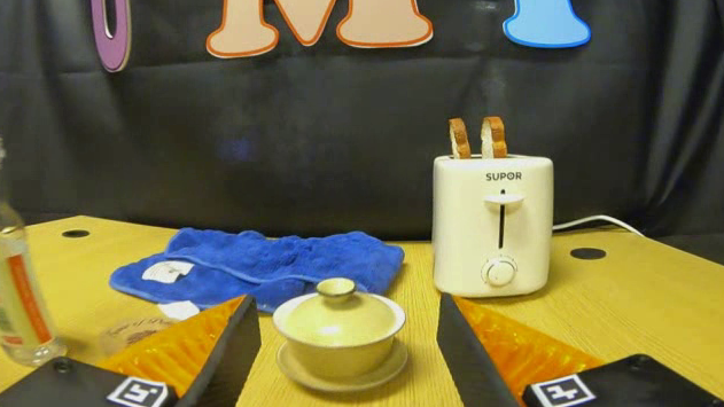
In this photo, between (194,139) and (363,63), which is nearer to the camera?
(363,63)

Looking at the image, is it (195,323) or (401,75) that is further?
(401,75)

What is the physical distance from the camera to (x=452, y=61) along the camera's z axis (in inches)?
21.05

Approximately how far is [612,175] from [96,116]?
101.8 cm

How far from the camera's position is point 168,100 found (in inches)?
22.78

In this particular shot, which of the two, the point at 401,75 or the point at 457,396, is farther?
the point at 401,75

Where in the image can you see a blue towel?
(262, 264)

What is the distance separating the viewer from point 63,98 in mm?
592

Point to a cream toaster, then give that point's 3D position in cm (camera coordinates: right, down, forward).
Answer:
(492, 224), at (13.4, 2.7, 36.0)

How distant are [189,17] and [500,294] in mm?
689

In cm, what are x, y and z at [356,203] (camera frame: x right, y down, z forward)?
(-1.0, 0.1, 63.5)

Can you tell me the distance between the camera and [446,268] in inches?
15.56

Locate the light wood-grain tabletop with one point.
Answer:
(684,319)

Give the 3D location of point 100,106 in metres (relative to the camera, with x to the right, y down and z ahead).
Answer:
(-0.542, -0.203, 0.591)

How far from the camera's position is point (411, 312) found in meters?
0.382

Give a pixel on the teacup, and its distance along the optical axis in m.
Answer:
[339, 334], 0.226 m

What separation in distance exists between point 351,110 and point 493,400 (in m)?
0.542

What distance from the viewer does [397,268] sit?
0.472 metres

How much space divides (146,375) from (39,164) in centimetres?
93.8

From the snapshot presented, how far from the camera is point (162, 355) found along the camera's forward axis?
99 mm

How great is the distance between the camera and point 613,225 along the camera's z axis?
0.594 metres
